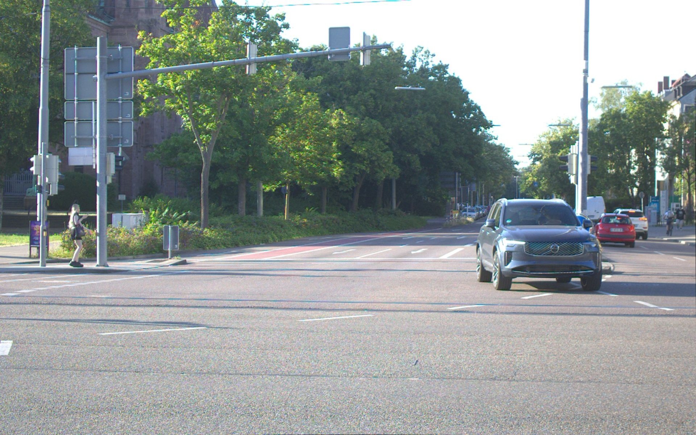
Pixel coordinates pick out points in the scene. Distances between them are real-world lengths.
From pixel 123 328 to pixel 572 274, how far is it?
10.5 m

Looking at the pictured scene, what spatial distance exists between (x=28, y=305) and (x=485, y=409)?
11.2 meters

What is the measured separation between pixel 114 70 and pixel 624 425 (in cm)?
2810

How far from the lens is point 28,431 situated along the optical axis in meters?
8.16

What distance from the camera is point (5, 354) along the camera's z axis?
1202cm

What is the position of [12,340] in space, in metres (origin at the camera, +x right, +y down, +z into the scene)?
(-3.57, 1.36, 13.33)

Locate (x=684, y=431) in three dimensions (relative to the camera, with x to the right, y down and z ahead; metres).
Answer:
(2.24, 1.44, 8.22)

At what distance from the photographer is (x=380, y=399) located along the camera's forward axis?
9.39 m

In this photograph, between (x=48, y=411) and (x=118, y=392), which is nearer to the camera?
(x=48, y=411)

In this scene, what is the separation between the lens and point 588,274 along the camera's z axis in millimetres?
22859

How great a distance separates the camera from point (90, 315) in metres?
16.9

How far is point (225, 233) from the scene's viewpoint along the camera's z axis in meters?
55.7

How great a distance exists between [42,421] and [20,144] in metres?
58.1

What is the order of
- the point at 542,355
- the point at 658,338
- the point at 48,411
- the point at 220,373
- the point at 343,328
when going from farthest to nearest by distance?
1. the point at 343,328
2. the point at 658,338
3. the point at 542,355
4. the point at 220,373
5. the point at 48,411

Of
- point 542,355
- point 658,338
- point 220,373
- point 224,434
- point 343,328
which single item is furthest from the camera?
point 343,328

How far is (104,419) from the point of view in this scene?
8557 millimetres

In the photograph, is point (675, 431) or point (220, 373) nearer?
point (675, 431)

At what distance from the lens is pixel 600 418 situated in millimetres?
8725

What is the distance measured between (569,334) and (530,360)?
282cm

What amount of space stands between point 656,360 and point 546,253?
10734 mm

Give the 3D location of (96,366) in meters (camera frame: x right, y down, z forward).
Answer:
(-2.26, 1.38, 11.28)

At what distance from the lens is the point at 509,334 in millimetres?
14748

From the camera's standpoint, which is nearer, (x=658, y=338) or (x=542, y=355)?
(x=542, y=355)
